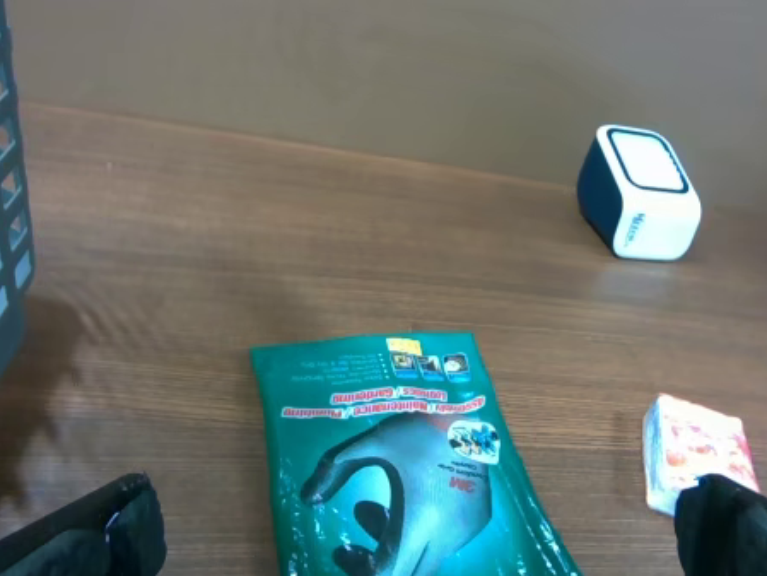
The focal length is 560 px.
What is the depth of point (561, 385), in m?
0.370
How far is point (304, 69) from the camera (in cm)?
54.6
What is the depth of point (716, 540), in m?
0.089
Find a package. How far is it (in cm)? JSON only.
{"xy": [414, 528], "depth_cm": 24.7}
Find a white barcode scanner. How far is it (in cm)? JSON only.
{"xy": [638, 195], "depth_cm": 50.5}
